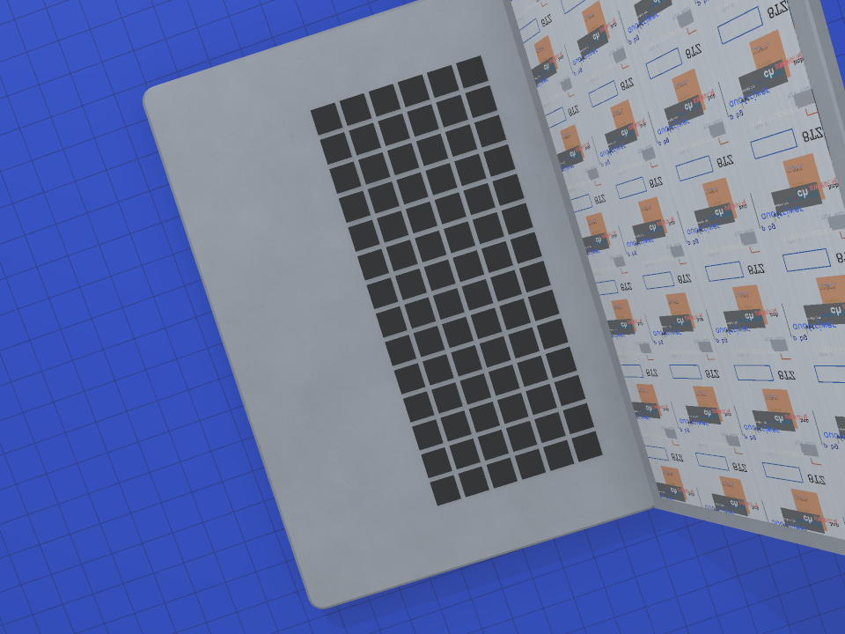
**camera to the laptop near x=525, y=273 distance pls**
56.4 cm

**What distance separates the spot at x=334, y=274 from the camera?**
56.5 cm

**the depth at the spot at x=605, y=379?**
57.0 cm

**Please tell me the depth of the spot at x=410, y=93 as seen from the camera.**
55.5 cm

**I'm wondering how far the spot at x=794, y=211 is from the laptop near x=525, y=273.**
19.5 cm

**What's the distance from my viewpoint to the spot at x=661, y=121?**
45.6 cm

